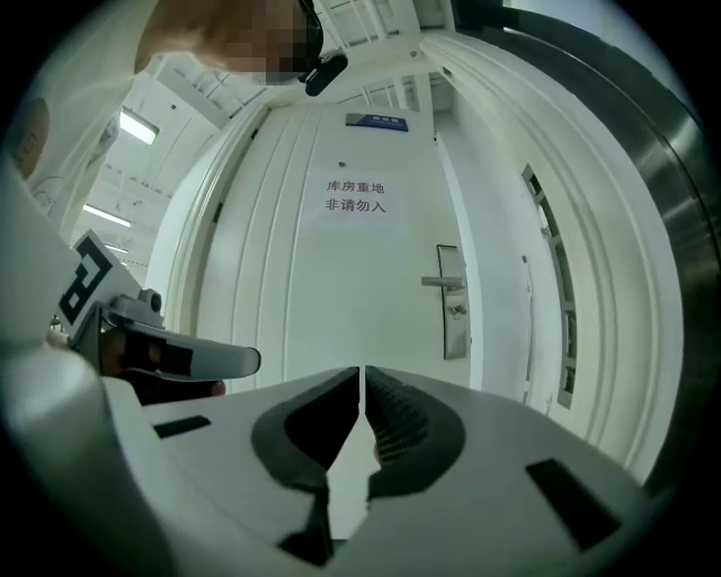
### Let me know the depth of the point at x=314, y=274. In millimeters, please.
449 mm.

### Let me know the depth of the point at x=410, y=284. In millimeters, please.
462 mm.

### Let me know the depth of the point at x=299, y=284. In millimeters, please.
441 mm.

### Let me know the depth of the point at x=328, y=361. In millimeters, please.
404 mm.

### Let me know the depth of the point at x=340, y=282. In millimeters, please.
450 mm.

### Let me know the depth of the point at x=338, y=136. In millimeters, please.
573 mm.

